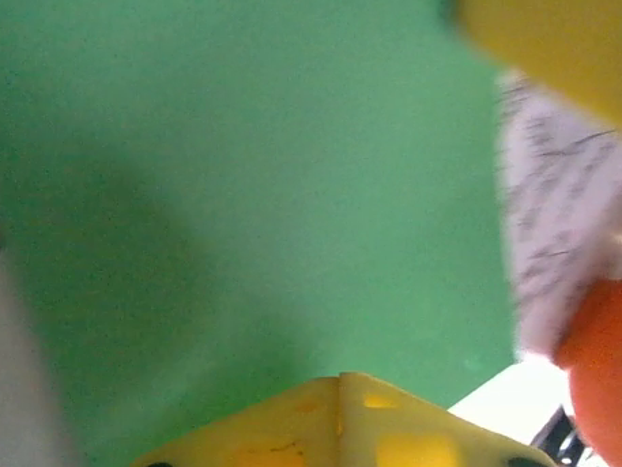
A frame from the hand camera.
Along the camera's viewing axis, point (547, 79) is 81 mm out.
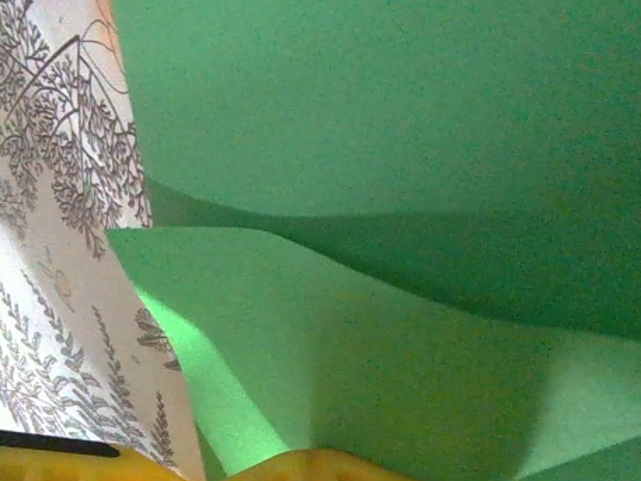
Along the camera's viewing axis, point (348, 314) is 76 mm out.
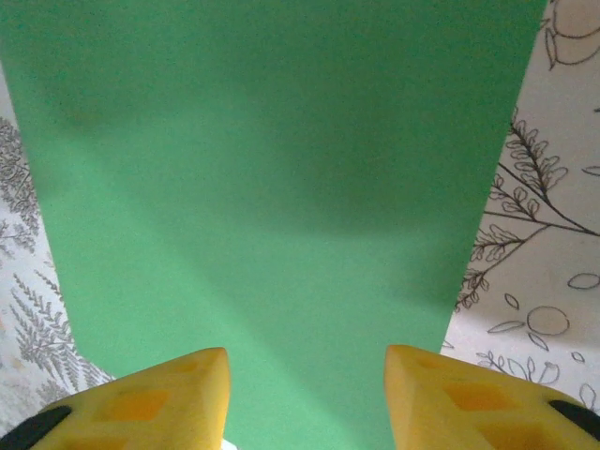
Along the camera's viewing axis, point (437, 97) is 85 mm out.
